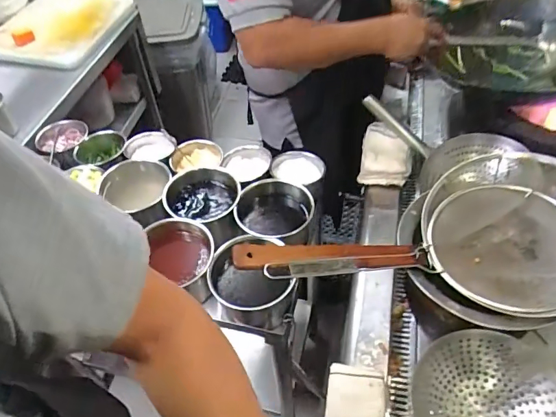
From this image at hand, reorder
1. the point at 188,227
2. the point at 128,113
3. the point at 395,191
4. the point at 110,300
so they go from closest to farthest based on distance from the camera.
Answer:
the point at 110,300 → the point at 188,227 → the point at 395,191 → the point at 128,113

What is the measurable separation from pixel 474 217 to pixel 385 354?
0.935ft

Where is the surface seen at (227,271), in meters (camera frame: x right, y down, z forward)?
(-0.091, 0.115, 0.779)

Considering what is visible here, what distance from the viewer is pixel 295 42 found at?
793 millimetres

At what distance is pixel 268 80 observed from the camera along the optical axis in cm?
95.6

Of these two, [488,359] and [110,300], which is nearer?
[110,300]

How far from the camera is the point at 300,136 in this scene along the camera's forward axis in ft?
3.74

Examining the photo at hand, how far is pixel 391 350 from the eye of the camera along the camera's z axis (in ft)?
2.60

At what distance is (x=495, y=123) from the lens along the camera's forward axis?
947mm

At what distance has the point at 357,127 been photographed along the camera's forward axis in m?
1.06

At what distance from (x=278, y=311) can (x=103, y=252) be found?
530 mm

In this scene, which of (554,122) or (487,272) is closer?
(487,272)

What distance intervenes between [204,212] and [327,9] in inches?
19.72

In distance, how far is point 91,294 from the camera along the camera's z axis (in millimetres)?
275

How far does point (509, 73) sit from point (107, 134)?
952 mm

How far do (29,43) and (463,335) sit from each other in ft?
4.39

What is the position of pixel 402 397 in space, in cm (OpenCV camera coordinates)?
(21.5, 32.6, 74.6)

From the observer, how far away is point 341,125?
3.513 ft

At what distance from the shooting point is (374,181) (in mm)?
959

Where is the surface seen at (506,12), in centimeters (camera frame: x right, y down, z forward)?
(52.7, -45.2, 99.9)

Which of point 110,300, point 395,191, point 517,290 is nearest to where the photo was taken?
point 110,300
